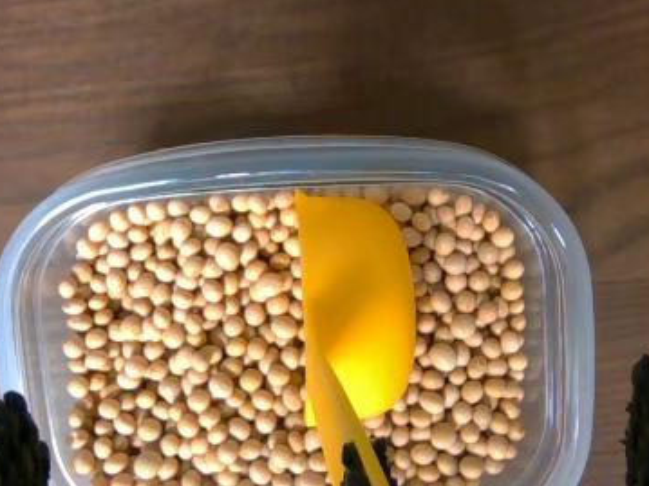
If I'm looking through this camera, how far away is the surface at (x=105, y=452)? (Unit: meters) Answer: approximately 0.173 meters
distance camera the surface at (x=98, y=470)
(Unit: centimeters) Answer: approximately 17.2 centimeters
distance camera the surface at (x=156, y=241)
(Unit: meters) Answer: approximately 0.170 meters
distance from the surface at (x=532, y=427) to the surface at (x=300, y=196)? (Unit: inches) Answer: approximately 3.7 inches
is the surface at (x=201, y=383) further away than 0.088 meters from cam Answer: yes
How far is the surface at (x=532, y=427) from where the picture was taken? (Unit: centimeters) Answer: approximately 17.2 centimeters
